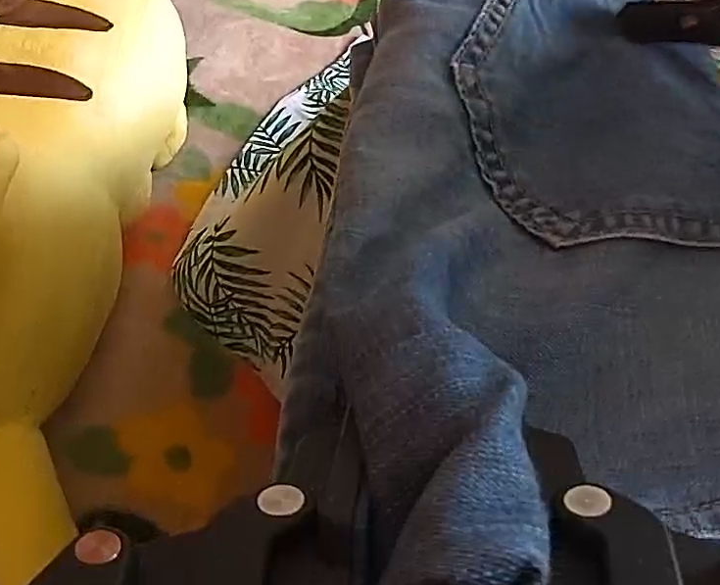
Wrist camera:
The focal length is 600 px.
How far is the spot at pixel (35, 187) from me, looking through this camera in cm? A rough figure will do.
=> 29 centimeters
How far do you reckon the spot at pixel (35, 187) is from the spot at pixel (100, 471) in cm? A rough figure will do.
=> 17 centimeters
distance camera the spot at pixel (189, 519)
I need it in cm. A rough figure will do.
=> 34 centimeters
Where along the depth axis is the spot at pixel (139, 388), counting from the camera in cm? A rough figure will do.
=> 38 centimeters
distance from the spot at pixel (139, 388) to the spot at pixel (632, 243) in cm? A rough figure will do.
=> 33 centimeters
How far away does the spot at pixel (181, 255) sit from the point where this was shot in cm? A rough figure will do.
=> 42 centimeters
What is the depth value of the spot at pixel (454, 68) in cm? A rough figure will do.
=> 17 centimeters
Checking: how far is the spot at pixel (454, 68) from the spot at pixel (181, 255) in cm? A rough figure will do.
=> 30 centimeters
